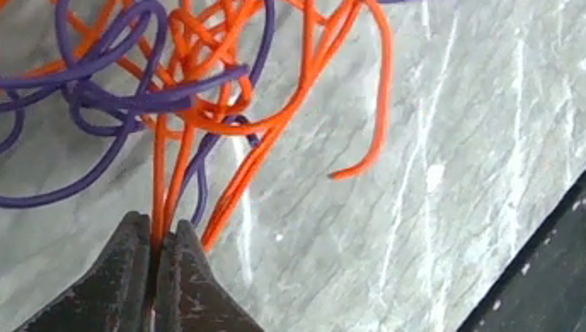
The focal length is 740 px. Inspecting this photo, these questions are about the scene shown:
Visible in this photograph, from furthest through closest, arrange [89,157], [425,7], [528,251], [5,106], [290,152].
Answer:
[528,251] → [425,7] → [290,152] → [89,157] → [5,106]

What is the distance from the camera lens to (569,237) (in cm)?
34.1

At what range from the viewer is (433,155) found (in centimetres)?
25.6

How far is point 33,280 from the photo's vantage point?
166mm

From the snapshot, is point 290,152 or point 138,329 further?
point 290,152

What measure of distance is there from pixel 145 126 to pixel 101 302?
0.082 metres

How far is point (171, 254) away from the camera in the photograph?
11.7 centimetres

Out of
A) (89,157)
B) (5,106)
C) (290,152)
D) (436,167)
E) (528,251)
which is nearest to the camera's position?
(5,106)

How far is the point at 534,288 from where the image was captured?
0.332 meters

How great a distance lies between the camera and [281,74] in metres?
0.200

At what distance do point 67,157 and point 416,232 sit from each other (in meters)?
0.139

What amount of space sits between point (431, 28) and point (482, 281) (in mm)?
115

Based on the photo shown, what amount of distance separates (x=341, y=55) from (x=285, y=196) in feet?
0.142

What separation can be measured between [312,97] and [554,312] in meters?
0.199

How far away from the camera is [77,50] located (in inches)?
5.99

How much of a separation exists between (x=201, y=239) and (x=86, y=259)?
2.9cm

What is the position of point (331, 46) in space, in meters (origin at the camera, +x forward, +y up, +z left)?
(0.195, 0.031, -0.009)

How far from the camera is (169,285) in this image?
10.3 centimetres

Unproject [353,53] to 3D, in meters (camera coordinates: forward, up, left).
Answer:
(0.216, 0.033, -0.017)

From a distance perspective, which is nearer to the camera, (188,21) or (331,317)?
(188,21)

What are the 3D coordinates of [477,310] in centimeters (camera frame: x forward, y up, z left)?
(31.4, -5.9, -7.4)

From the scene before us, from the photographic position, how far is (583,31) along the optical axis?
0.298 metres

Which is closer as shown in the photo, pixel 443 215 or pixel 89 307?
pixel 89 307
